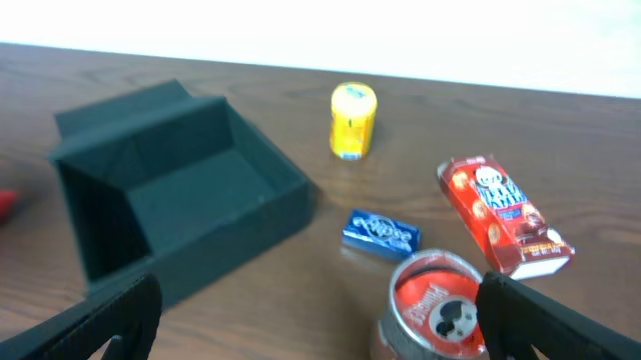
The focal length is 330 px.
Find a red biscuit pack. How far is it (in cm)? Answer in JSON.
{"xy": [526, 250], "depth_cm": 30.3}
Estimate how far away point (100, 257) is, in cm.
29.2
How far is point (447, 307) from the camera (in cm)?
21.9
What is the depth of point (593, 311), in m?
0.309
